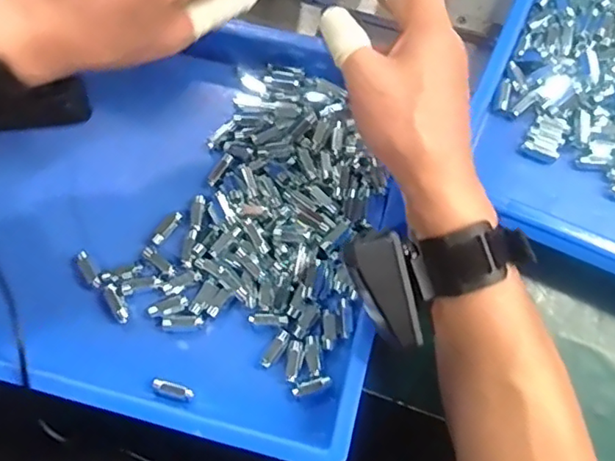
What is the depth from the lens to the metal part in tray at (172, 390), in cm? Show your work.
Opposite edges: (151, 384), (193, 397)
True span across the view ≈ 3.0 cm
Span in the image = √((193 − 151)² + (397 − 384)²) = 44 px
Focal length ≈ 590 px
Distance = focal length × true span ÷ span in the image = 590 × 3.0 ÷ 44 = 40.2 cm
